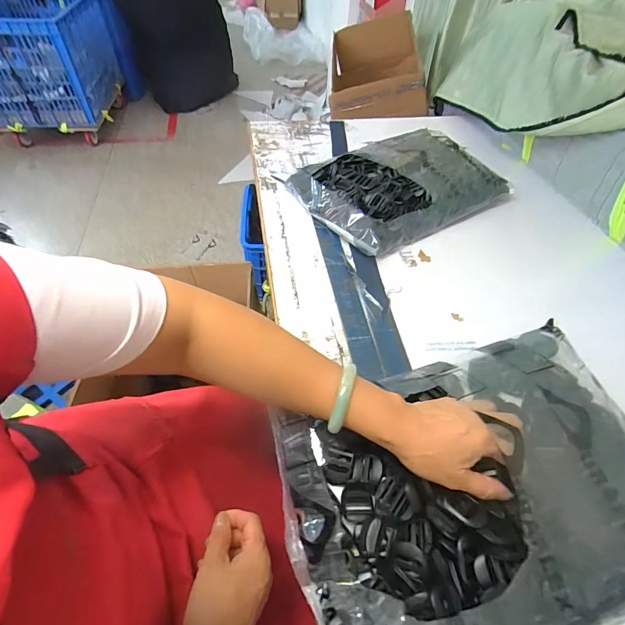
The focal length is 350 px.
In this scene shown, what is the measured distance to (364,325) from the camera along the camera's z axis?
500 millimetres

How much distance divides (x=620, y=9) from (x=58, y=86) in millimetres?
2282

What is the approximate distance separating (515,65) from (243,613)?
1.067 m

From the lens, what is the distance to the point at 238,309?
32.3 cm

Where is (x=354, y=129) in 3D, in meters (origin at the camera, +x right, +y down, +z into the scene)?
(0.109, -0.471, 0.904)

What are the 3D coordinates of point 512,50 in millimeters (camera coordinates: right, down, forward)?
(448, -585, 782)

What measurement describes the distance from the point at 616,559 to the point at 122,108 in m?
2.978

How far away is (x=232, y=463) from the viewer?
42.6 cm

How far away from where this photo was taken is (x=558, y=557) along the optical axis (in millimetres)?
291

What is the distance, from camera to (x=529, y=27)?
0.763 m

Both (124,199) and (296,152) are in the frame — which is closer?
(296,152)

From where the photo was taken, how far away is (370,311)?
51.7 cm

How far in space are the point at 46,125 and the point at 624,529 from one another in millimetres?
2634

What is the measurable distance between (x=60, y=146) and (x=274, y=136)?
6.103ft

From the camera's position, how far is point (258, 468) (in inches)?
16.91

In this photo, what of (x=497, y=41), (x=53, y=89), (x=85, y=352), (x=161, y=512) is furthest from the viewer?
(x=53, y=89)

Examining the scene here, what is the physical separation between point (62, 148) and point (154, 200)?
663 mm

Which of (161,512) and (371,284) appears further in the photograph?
(371,284)

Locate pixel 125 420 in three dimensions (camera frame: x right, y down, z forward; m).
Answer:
(-0.215, 0.124, 0.404)

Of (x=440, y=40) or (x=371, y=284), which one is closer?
(x=371, y=284)

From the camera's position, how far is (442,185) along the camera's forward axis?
64.3 centimetres

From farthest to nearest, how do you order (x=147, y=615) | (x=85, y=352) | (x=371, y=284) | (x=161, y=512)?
(x=371, y=284) → (x=161, y=512) → (x=147, y=615) → (x=85, y=352)

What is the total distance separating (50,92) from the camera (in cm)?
182.0
